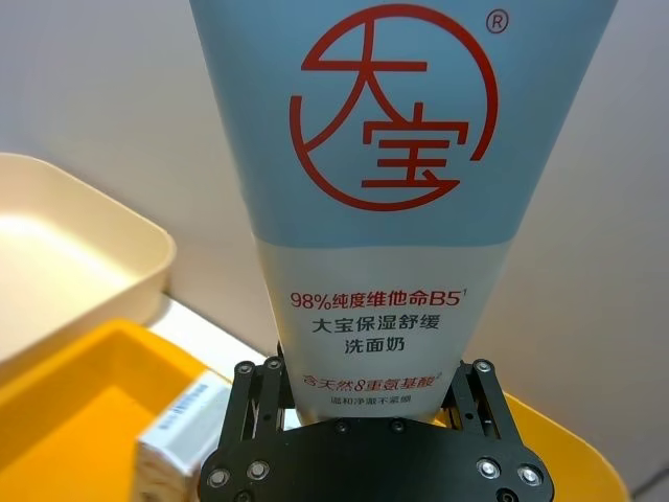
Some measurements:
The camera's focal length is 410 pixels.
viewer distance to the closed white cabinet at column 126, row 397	Can't see any closed white cabinet
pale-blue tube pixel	column 402, row 209
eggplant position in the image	Eggplant not visible
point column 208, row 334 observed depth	44 centimetres
